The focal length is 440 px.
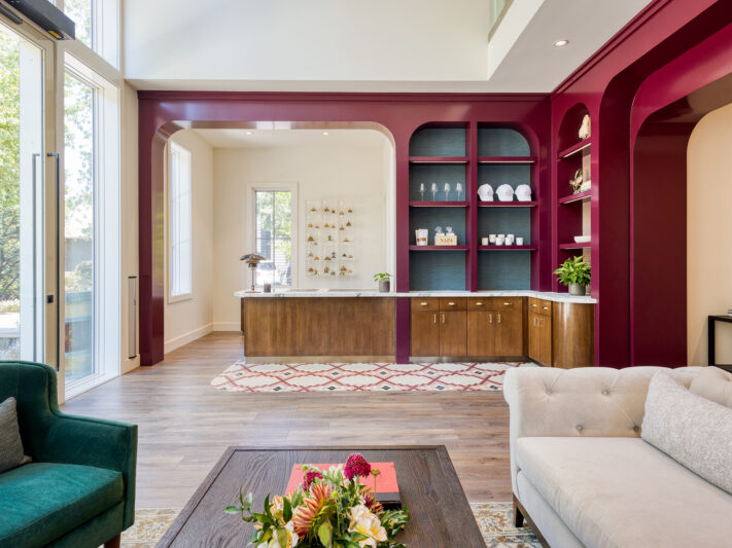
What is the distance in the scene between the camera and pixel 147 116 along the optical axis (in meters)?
5.13

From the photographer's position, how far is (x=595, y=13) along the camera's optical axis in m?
3.29

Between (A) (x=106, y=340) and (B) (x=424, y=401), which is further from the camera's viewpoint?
(A) (x=106, y=340)

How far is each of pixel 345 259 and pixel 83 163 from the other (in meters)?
4.43

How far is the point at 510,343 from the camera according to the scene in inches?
200

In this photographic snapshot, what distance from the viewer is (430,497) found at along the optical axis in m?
1.39

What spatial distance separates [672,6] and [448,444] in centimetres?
342

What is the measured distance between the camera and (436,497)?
54.8 inches

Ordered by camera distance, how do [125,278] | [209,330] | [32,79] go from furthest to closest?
[209,330] → [125,278] → [32,79]

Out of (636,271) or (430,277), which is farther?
(430,277)

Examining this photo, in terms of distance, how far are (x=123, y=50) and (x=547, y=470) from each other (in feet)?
18.2

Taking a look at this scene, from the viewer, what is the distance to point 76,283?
4274 millimetres

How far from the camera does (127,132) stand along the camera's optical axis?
16.0 feet

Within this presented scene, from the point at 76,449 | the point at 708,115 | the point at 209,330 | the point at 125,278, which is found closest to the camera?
the point at 76,449

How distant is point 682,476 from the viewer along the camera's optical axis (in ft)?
4.70

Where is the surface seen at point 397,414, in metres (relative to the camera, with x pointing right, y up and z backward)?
(0.25, -1.10, -3.40)

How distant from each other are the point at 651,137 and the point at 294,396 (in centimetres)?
399

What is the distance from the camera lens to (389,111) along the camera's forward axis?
5.18 m

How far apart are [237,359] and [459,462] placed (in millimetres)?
3683

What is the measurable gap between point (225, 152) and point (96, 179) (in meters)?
3.59

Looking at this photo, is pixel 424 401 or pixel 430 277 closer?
pixel 424 401

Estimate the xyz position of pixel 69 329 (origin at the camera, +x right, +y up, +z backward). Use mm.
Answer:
(-2769, -521, -4164)

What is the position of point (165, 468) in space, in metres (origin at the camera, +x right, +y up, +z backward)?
(-1.16, -1.12, -2.55)
